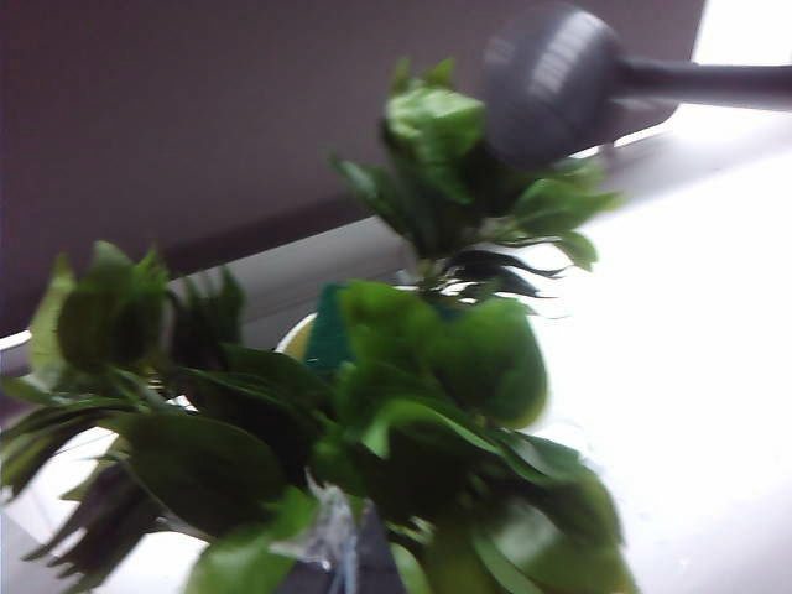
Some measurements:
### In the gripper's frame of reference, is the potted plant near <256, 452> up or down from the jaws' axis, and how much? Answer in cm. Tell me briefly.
Move 7.5 cm down.

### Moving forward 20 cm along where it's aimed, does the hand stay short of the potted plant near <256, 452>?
no

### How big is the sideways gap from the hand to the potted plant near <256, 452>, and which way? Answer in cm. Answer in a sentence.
Laterally, the potted plant near <256, 452> lies away from the gripper tips by 4.8 cm to the left.

